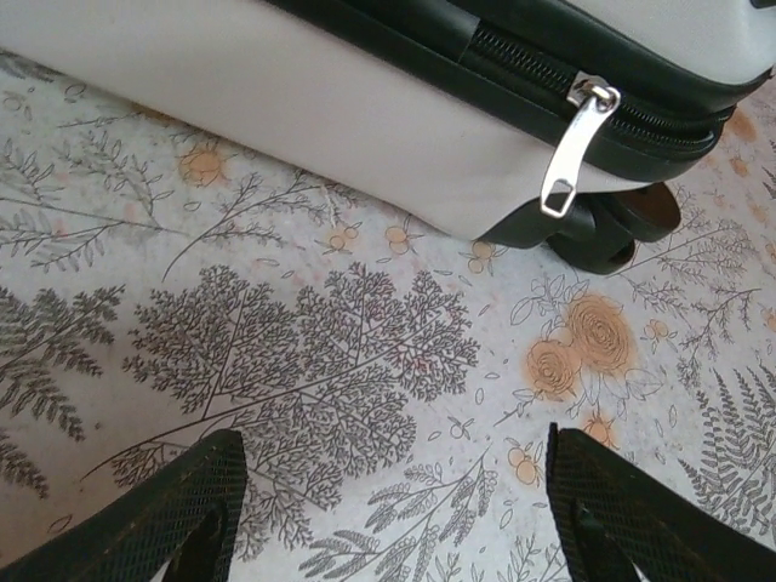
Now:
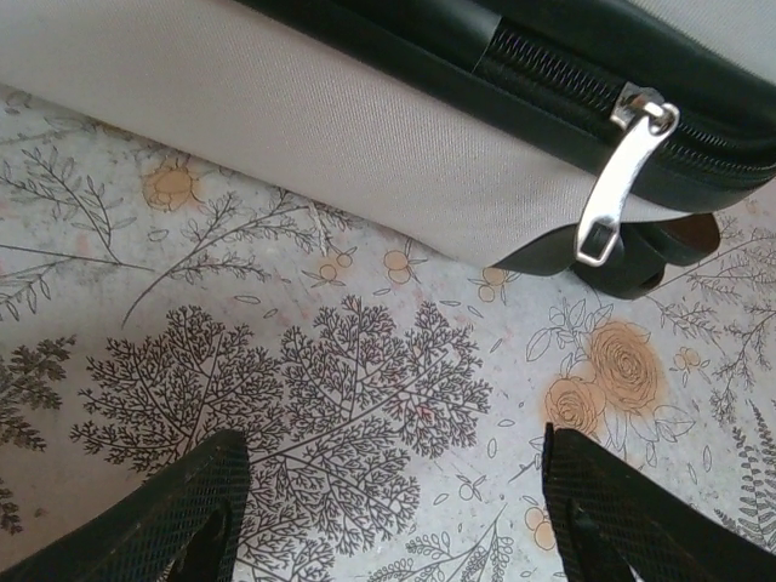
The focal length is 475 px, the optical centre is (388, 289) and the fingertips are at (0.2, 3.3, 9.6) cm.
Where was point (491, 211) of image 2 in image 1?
[476, 186]
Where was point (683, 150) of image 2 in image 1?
[630, 127]
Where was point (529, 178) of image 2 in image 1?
[506, 154]
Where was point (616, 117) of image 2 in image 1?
[571, 98]
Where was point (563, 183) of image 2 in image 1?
[534, 157]
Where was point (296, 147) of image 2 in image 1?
[313, 129]
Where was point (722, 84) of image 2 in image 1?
[654, 73]
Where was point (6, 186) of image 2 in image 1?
[66, 161]
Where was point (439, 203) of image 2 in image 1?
[432, 179]
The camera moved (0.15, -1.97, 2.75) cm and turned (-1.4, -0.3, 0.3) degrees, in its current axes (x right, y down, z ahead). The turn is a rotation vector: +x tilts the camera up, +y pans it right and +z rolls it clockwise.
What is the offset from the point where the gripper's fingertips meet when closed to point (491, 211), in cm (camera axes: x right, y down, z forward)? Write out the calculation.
Same point in image 1: (476, 186)
Lens distortion: small
Corrected for the turn = (476, 186) rotated by (1.4, 0.3, -0.3) degrees = (479, 173)
Shift in y = 173 - 211 = -38 px
Pixels from centre = 173 - 289 = -116 px
Depth = (focal length * move down - pixels from centre * move ahead) / shift = (475 * (-1.97) - (-116) * 2.75) / (-38) = (-935.75 - (-319)) / (-38) = -616.75 / (-38) = 16.2 cm
Right of the camera = (x - centre x) * depth / focal length = (491 - 388) * 16.2 / 475 = 3.5 cm
Down from the camera = (y - centre y) * depth / focal length = (211 - 289) * 16.2 / 475 = -2.7 cm
Offset = (right, down, depth) - fingertips = (3.5, -2.7, 16.2) - (0.2, 3.3, 9.6) = (3.3, -6.0, 6.6) cm
Would closing now pinch that exact spot? no
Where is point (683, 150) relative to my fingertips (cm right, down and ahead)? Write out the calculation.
Same point in image 1: (630, 127)
Lens distortion: small
Corrected for the turn = (630, 127) rotated by (1.4, 0.3, -0.3) degrees = (634, 112)
Shift in x = 634 - 683 = -49 px
Pixels from centre = 634 - 388 = 246 px
Depth = (focal length * move right - pixels from centre * move ahead) / shift = (475 * 0.15 - 246 * 2.75) / (-49) = (71.25 - 676.5) / (-49) = -605.25 / (-49) = 12.4 cm
Right of the camera = (x - centre x) * depth / focal length = (683 - 388) * 12.4 / 475 = 7.7 cm
Down from the camera = (y - centre y) * depth / focal length = (150 - 289) * 12.4 / 475 = -3.6 cm
Offset = (right, down, depth) - fingertips = (7.7, -3.6, 12.4) - (0.2, 3.3, 9.6) = (7.5, -6.9, 2.8) cm
Would closing now pinch that exact spot? no
